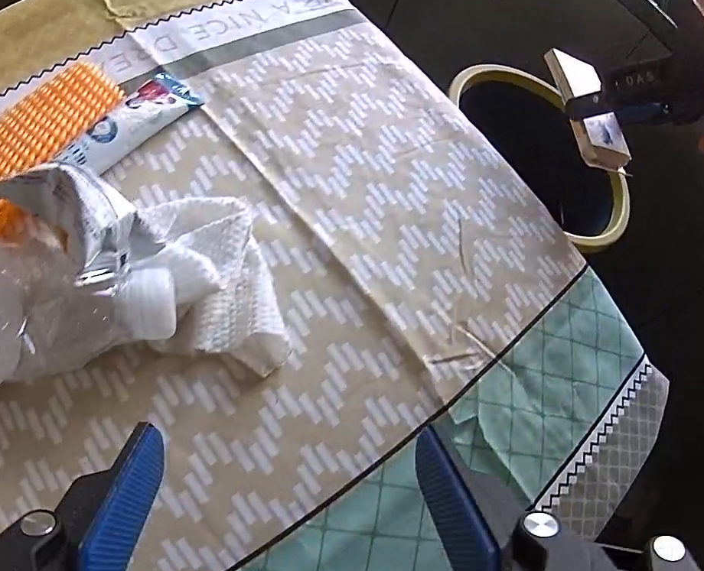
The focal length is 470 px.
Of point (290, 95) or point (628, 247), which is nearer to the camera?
point (290, 95)

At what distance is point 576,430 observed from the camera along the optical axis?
271 millimetres

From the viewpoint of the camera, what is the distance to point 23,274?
165 mm

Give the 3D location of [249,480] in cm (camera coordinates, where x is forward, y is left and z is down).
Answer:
(20.8, 4.8, 9.4)

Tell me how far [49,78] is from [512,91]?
1.538ft

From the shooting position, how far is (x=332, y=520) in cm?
21.1

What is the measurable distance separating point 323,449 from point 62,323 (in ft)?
0.453

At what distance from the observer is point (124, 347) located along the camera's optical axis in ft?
0.707

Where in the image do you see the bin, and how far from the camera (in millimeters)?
(477, 79), 461 millimeters

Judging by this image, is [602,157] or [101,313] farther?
[602,157]

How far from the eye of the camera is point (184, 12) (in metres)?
0.317

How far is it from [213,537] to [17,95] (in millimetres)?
316

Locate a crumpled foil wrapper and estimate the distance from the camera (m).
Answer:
(79,212), 0.163 m

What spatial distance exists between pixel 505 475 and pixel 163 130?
29.4 centimetres

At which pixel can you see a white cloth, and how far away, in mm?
(224,274), 218 mm

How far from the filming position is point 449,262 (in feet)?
0.949

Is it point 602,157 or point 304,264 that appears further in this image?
point 602,157

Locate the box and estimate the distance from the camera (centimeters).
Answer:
(601, 142), 32.3 centimeters

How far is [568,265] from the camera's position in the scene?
320 mm

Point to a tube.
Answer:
(140,121)

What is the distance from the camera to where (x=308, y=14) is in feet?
1.168

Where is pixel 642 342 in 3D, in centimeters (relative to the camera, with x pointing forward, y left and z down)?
(88.6, -64.3, 11.2)
